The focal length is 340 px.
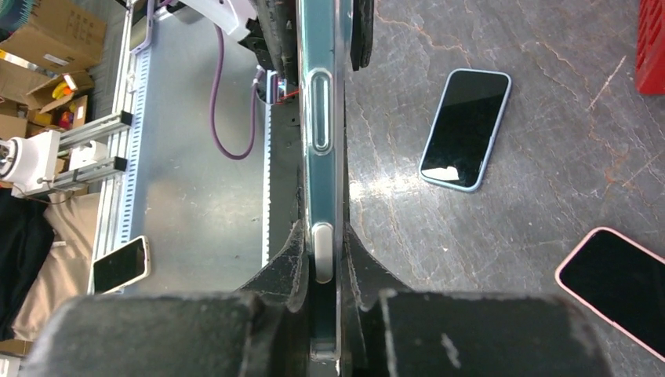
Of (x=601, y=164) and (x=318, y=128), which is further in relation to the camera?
(x=601, y=164)

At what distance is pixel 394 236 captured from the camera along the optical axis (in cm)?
44.2

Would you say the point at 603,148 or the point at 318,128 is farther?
the point at 603,148

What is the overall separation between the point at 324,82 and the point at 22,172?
3.399 ft

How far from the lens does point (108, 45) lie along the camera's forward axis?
8.251 ft

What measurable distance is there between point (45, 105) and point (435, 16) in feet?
9.94

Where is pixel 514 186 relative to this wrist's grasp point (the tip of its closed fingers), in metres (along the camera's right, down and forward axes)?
(0.214, -0.021, 0.239)

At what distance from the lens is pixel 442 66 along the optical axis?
456mm

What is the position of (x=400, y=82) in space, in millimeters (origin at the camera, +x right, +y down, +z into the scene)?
(98, -151, 481)

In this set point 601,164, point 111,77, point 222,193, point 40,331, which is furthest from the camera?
point 111,77

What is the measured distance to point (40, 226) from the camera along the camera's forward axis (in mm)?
895

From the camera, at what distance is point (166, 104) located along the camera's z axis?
2.354 ft

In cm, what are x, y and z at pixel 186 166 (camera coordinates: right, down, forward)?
(-27.9, -4.5, 64.9)

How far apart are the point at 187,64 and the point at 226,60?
0.374ft

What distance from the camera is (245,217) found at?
556mm

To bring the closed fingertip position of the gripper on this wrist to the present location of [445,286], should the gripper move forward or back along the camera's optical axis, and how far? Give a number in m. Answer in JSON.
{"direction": "forward", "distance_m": 0.252}

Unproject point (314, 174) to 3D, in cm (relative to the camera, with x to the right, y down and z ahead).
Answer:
(-0.4, -0.4, 8.8)

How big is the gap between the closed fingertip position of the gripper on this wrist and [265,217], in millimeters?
403

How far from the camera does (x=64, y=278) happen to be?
884mm

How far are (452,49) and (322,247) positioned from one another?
44.5 centimetres

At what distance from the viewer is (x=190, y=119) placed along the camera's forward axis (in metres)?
0.67

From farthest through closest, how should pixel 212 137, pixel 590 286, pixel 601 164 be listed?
pixel 212 137
pixel 601 164
pixel 590 286

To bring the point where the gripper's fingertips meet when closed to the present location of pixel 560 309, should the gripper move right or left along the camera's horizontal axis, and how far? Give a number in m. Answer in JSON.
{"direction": "right", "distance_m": 0.025}

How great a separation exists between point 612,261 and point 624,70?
0.21 metres

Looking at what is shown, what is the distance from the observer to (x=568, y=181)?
366 mm

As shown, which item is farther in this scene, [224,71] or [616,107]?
[224,71]

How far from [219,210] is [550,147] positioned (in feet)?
1.62
